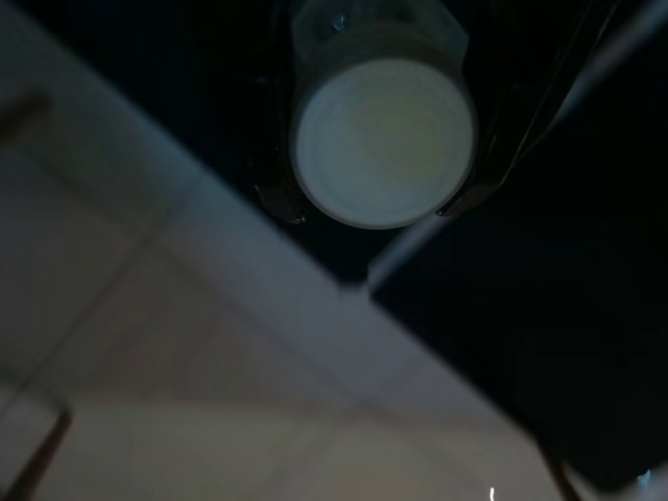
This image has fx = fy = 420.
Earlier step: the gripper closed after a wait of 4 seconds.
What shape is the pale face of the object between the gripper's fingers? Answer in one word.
Round

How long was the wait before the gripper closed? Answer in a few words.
4 seconds

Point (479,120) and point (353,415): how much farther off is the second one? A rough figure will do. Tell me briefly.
Looks like 91cm.

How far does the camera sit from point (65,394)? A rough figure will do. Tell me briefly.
It's 95cm away.

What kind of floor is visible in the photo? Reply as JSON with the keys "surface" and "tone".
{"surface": "tiled floor", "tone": "light"}

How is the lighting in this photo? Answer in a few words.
Very dim and dark

